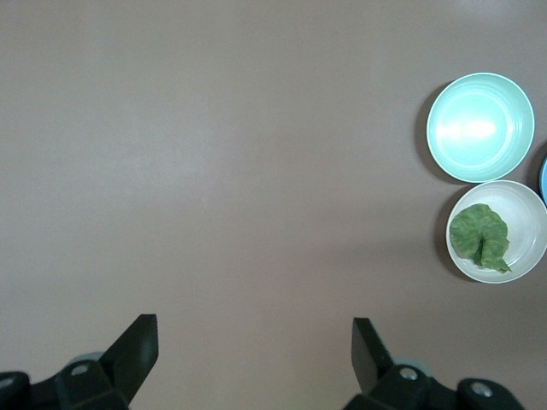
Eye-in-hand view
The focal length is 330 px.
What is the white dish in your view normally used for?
It is normally used for holding or serving food.
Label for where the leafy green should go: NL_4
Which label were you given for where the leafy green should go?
NL_4
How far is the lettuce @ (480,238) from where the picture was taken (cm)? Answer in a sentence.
The distance from the camera to the lettuce @ (480,238) is 63.2cm.
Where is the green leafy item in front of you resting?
in the white bowl
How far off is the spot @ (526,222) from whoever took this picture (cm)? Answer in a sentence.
Relative to the camera, the spot @ (526,222) sits at a depth of 63.6cm.
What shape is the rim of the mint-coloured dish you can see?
round
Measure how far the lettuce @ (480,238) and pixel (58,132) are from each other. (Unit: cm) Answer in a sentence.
A straight line from the lettuce @ (480,238) to pixel (58,132) would be 83.2cm long.
